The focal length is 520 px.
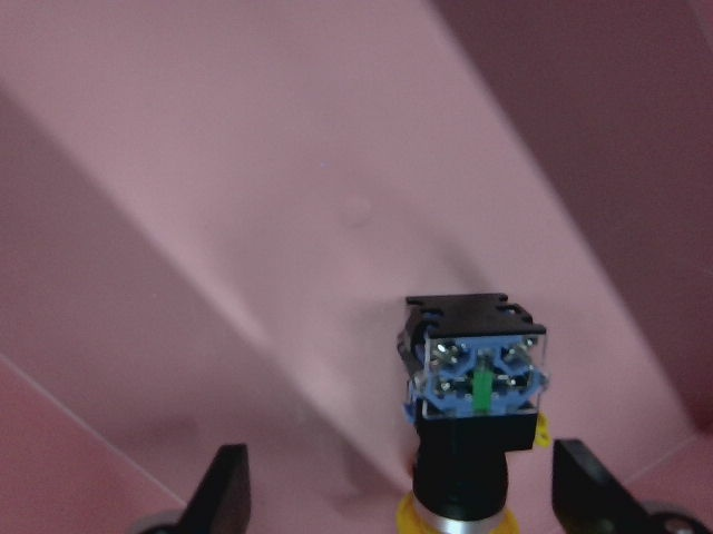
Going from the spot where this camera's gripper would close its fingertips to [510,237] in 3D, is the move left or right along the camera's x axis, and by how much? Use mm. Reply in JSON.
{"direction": "right", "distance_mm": 34}

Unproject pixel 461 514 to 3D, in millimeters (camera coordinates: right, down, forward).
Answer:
(30, 71, 149)

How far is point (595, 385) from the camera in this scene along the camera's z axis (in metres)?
0.177

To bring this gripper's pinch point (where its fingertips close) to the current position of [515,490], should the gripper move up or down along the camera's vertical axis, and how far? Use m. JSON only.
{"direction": "down", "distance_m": 0.024}

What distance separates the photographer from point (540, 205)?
0.154 m

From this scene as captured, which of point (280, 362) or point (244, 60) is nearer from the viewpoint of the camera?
point (244, 60)

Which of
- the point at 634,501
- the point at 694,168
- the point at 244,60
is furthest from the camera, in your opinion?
the point at 694,168

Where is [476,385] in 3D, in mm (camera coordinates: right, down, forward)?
(32, 31, 139)

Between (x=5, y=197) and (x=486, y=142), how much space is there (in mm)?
132

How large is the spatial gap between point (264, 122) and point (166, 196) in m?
0.034

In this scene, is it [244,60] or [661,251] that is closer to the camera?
[244,60]

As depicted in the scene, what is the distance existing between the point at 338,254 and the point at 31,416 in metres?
0.102

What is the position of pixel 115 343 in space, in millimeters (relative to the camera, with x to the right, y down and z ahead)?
(-72, 22, 154)

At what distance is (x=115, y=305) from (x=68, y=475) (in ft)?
0.169

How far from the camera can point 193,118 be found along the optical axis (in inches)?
5.37

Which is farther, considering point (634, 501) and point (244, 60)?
point (244, 60)

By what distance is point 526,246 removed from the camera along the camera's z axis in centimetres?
15.8

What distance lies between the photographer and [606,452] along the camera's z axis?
0.187 meters

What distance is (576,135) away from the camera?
14.8 centimetres

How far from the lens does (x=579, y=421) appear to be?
0.181 m

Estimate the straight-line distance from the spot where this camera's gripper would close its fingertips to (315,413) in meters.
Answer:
0.029

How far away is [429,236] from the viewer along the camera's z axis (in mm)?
153

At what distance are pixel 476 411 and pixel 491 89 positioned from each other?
0.288 ft

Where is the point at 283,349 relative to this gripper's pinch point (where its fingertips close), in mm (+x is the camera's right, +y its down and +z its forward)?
(-35, -33, 0)

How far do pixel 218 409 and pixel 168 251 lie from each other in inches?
2.12

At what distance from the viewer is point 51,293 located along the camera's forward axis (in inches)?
5.80

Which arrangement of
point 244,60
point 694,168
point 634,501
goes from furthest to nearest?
point 694,168 → point 244,60 → point 634,501
